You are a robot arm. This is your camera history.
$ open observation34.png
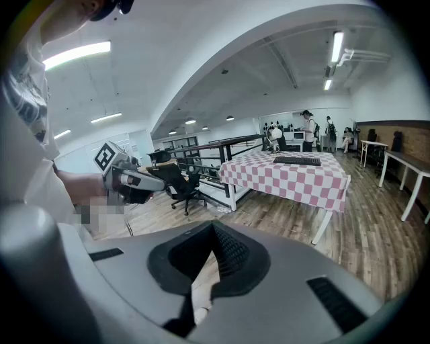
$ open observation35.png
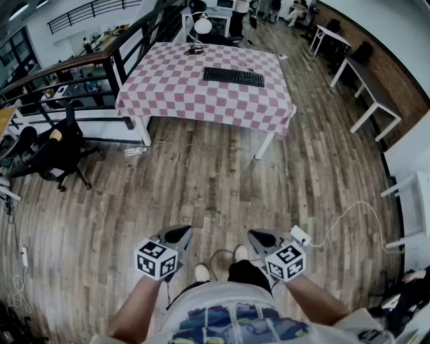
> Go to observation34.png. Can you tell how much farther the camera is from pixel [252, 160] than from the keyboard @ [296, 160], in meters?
Approx. 0.41 m
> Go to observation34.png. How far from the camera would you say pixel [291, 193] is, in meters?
Approx. 0.78 m
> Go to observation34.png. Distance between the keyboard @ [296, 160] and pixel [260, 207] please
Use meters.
Approx. 0.94 m
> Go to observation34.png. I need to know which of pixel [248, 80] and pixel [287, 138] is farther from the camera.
Pixel [248, 80]
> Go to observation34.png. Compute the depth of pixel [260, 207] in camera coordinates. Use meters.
Approx. 1.47 m
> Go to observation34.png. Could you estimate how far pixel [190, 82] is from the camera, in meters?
Approx. 1.50 m
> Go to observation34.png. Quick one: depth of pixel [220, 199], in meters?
Approx. 1.80 m
